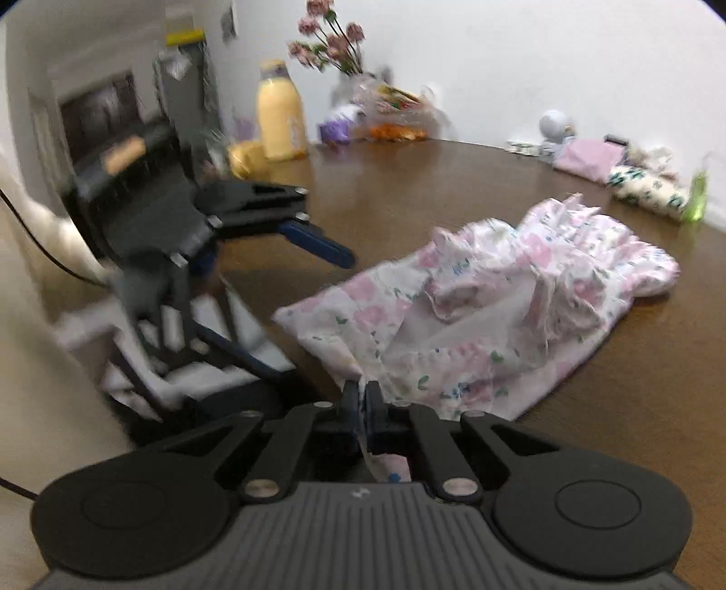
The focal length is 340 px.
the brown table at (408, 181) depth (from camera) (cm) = 54
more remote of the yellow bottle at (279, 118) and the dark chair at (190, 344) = yellow bottle
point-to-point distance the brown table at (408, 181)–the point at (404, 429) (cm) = 52
